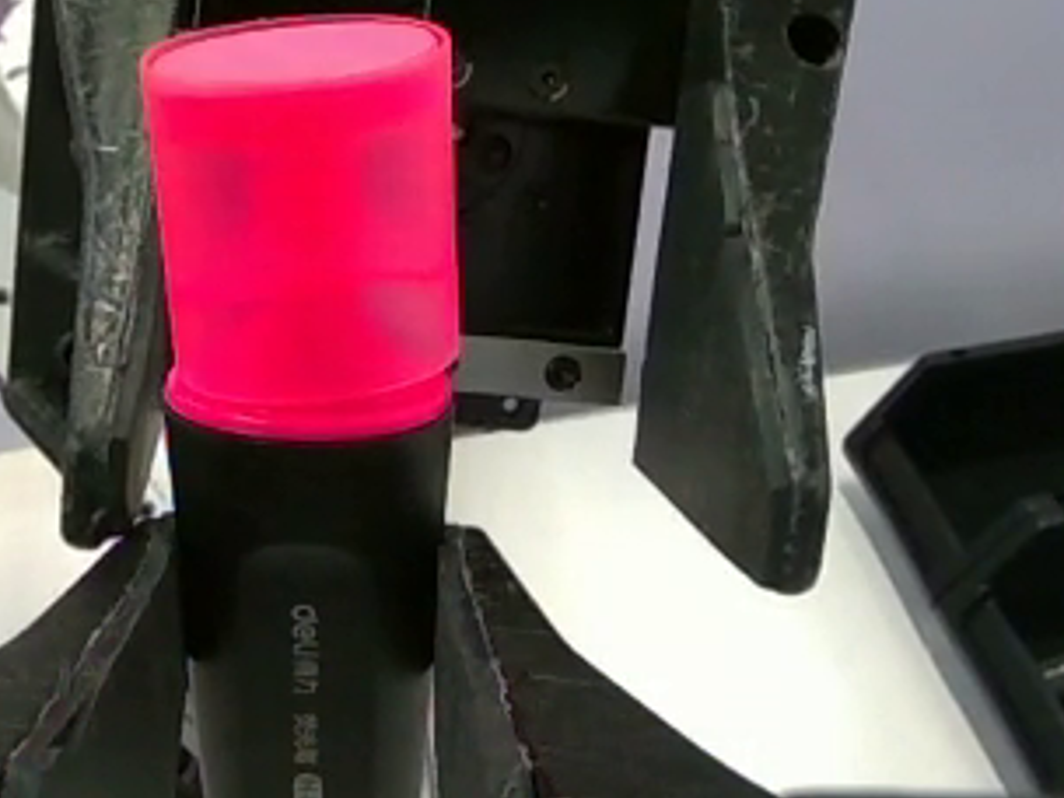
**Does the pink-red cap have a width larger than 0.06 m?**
no

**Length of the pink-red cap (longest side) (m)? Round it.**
Roughly 0.04 m.

